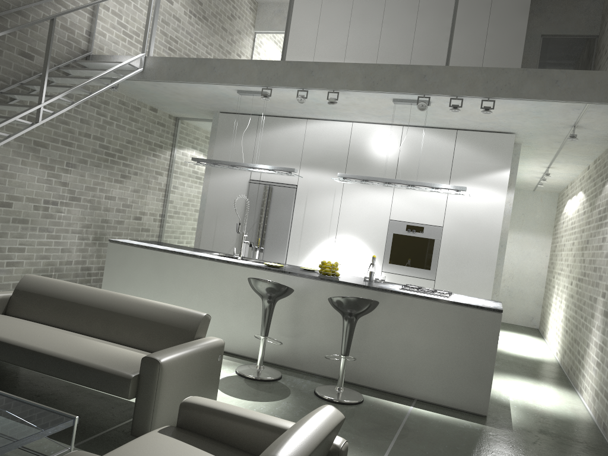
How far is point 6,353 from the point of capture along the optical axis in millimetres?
3516

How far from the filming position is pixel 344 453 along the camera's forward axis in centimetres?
232

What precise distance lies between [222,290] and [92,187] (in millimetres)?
2960

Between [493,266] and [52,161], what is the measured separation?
18.7 feet

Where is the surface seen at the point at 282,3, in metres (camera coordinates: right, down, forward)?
(-0.45, -4.65, 10.93)

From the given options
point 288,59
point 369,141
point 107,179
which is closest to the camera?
point 369,141

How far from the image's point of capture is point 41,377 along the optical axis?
13.4ft

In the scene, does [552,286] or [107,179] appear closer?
[107,179]

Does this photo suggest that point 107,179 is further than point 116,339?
Yes

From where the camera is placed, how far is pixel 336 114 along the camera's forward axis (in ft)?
23.0

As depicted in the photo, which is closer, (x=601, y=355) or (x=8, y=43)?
(x=601, y=355)

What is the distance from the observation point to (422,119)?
655 centimetres

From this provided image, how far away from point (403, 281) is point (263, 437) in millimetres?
4761

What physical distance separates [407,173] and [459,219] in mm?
913

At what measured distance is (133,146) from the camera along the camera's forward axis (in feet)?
26.5

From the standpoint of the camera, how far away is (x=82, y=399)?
378cm

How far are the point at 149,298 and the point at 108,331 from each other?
1973 mm

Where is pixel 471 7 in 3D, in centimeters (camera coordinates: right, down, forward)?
(281, -371, 886)

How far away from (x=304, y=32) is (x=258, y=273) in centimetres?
600

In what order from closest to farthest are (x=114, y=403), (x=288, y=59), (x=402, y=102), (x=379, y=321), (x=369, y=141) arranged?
(x=114, y=403)
(x=379, y=321)
(x=402, y=102)
(x=369, y=141)
(x=288, y=59)

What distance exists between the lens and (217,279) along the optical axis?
571 cm

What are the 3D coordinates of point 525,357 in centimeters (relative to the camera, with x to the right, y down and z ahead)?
(334, 195, 792)

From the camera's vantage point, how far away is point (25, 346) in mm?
3481
